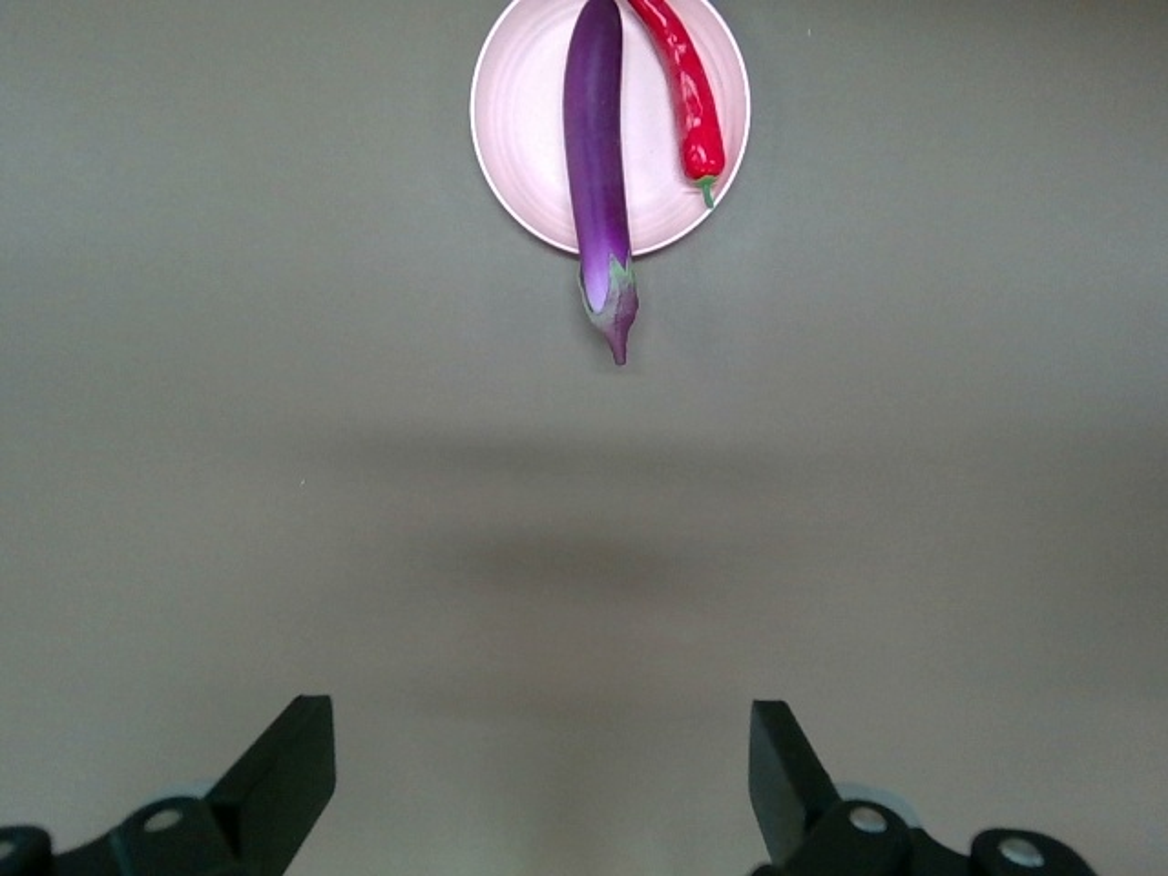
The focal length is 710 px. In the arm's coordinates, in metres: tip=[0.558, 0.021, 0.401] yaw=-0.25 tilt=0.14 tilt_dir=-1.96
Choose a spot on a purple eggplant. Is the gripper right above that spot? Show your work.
Purple eggplant: pixel (594, 50)
Where the gripper would land: (585, 410)
Gap right in the image: about 0.012 m
Gap up in the image: about 0.252 m
Image right, in the arm's axes = (cos(yaw), sin(yaw)) = (cos(-0.25), sin(-0.25)) = (0.969, -0.247)
Image up, in the arm's axes = (-sin(yaw), cos(yaw)) = (0.247, 0.969)
Move = gap right * image right + gap up * image up = 0.012 * (0.969, -0.247) + 0.252 * (0.247, 0.969) = (0.074, 0.241) m
Goal = tip + move = (0.558, 0.021) + (0.074, 0.241) = (0.632, 0.262) m
Distance to move = sqrt(0.074^2 + 0.241^2) = 0.252 m
Lined up (within 0.02 m)? 0.252 >= 0.02, so no
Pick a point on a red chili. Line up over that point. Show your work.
Red chili: pixel (703, 154)
Where the gripper would land: (585, 410)
Gap right in the image: about 0.089 m
Gap up in the image: about 0.187 m
Image right, in the arm's axes = (cos(yaw), sin(yaw)) = (cos(-0.25), sin(-0.25)) = (0.969, -0.247)
Image up, in the arm's axes = (-sin(yaw), cos(yaw)) = (0.247, 0.969)
Move = gap right * image right + gap up * image up = 0.089 * (0.969, -0.247) + 0.187 * (0.247, 0.969) = (0.132, 0.159) m
Goal = tip + move = (0.558, 0.021) + (0.132, 0.159) = (0.690, 0.180) m
Distance to move = sqrt(0.132^2 + 0.159^2) = 0.207 m
Lined up before the move (within 0.02 m)? 0.207 >= 0.02, so no
